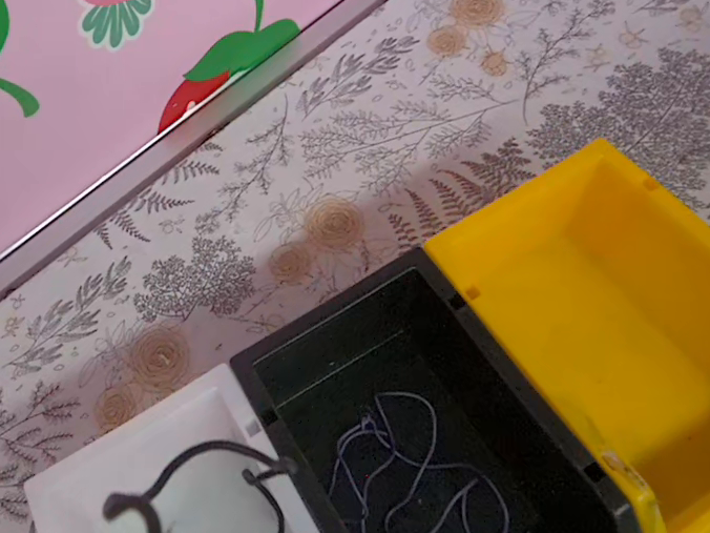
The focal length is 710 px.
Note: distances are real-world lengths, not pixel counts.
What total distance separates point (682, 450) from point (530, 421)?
10.6 centimetres

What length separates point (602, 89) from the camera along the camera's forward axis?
542 millimetres

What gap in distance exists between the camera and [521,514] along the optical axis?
0.425 metres

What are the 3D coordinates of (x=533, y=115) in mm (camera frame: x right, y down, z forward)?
(115, -101, 533)

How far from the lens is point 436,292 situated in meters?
0.396

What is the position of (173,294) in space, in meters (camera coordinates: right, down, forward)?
(-0.123, 0.019, 0.469)

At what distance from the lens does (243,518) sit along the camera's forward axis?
41.6cm

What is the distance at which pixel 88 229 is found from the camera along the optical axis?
0.490 m

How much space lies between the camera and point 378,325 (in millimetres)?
434

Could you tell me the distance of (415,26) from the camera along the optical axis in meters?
0.566

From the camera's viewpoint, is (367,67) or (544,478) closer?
(544,478)

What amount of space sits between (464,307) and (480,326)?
11mm

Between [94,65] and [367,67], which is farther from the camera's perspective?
[367,67]

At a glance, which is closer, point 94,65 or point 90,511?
point 90,511

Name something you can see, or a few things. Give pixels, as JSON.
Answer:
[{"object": "black cable", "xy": [206, 448]}]

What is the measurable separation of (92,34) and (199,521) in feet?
0.932

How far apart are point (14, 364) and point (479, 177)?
33.4 centimetres

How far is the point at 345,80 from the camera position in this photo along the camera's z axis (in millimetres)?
544
